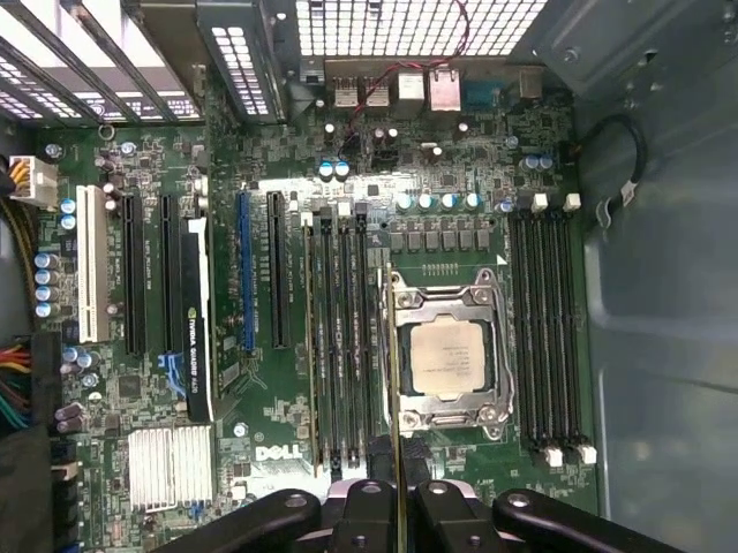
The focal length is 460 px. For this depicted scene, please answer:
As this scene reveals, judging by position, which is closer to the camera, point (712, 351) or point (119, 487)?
point (712, 351)

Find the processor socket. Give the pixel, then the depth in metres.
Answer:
(447, 355), 0.265 metres

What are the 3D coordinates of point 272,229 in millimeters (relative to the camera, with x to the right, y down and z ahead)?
(-56, -30, 265)

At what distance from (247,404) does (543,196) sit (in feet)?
0.687

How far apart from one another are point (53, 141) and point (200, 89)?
0.122m

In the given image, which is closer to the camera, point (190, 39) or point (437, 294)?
point (190, 39)

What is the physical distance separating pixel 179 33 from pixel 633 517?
0.325m

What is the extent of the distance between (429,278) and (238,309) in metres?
0.111

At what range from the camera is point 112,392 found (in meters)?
0.257

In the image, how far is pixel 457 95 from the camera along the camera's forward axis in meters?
0.250

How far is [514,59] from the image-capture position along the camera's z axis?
0.248m

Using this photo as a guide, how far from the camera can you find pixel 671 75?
0.205 m

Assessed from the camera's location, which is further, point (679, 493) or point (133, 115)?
point (133, 115)

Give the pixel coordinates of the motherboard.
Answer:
(288,184)

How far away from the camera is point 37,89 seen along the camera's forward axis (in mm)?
217

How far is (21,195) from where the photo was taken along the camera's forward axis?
233 mm

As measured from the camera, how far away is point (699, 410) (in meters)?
0.198

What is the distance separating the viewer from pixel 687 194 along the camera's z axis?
7.97 inches

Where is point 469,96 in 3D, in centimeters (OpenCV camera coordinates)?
(6.1, -11.2, 27.4)
